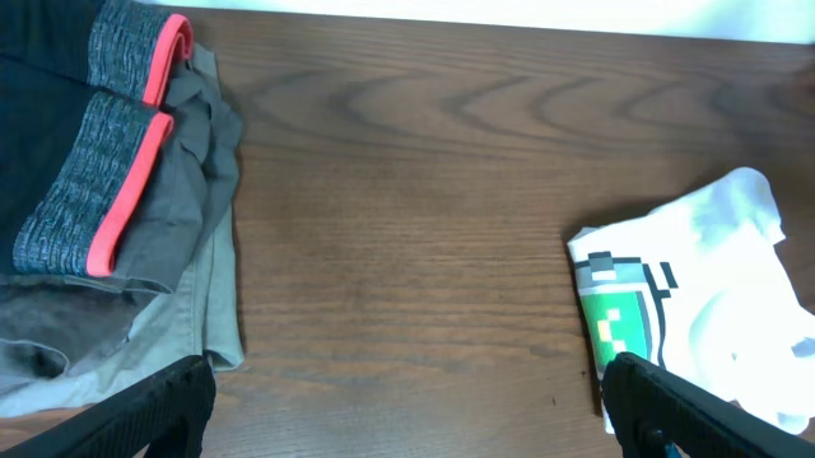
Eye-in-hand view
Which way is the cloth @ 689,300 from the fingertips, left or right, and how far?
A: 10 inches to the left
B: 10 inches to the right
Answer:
B
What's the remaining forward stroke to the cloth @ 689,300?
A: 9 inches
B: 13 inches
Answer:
A
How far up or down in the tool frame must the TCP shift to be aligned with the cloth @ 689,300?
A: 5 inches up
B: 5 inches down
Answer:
B
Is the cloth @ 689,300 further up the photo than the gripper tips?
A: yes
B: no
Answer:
A
